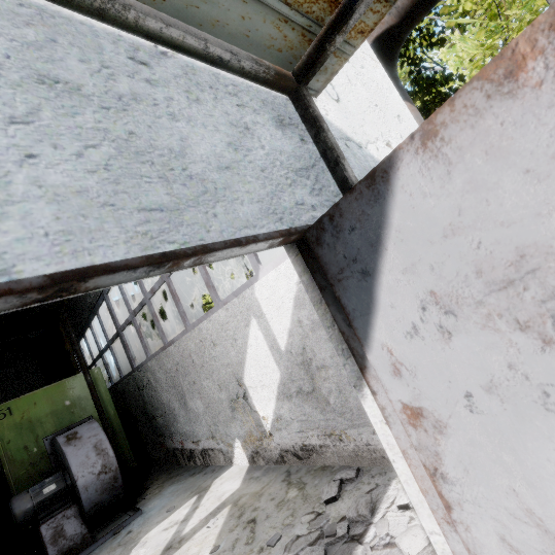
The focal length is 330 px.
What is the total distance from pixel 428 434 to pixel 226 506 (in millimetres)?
4717

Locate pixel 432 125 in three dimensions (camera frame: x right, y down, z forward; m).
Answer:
(0.38, -0.38, 0.79)

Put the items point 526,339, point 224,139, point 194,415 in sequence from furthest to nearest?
point 194,415 > point 224,139 > point 526,339

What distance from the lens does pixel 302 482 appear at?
14.2 feet

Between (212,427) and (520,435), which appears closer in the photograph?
(520,435)

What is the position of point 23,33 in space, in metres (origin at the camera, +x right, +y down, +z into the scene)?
(-0.72, -0.70, 0.94)

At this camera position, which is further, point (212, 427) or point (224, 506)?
point (212, 427)

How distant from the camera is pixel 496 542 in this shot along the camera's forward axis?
1017 mm

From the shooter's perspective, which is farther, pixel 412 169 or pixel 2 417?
pixel 2 417

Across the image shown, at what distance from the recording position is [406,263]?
97 cm

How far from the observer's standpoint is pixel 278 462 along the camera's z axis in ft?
17.1

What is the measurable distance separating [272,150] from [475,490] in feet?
4.67

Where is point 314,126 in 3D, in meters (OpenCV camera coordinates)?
(0.17, -0.70, 1.51)

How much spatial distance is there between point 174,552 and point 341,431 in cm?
256

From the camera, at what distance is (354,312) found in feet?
3.98

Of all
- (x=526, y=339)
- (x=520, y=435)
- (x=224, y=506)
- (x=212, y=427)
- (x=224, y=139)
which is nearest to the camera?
(x=526, y=339)

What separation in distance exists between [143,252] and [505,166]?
2.92 feet

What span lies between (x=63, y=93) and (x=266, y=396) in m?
4.74

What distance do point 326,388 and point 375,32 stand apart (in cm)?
478

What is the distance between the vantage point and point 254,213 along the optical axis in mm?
1193

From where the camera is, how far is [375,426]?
1.37m

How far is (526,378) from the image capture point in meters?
0.80

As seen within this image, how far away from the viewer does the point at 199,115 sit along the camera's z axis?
1.23m
